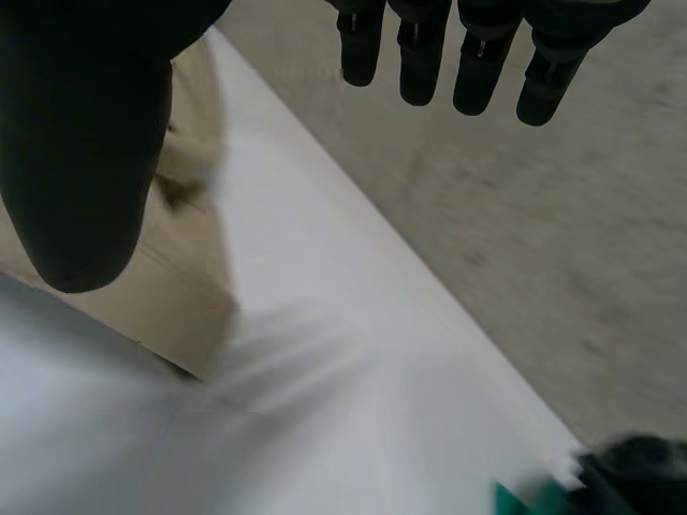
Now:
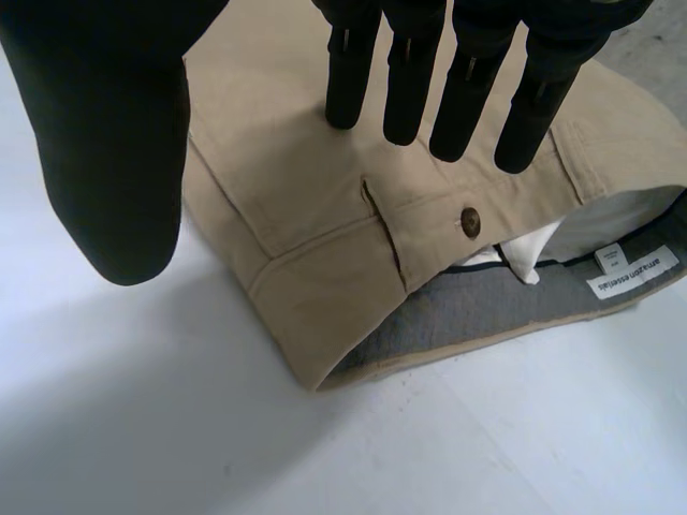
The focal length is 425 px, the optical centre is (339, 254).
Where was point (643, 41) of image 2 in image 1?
[479, 183]
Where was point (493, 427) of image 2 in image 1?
out of view
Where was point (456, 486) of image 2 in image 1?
out of view
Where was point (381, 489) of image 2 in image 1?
out of view
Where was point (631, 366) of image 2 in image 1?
[420, 466]
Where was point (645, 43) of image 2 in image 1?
[480, 185]
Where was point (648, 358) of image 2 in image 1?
[439, 458]
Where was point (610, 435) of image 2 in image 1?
out of view
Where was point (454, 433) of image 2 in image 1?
out of view
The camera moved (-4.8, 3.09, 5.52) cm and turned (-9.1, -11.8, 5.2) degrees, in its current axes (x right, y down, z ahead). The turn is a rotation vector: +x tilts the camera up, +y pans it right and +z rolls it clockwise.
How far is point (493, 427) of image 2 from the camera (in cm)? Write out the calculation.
Match in image 1: out of view, so can't triangulate
Depth: about 18.2 cm
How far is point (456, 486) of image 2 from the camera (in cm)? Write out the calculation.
Match in image 1: out of view, so can't triangulate
Depth: about 15.5 cm
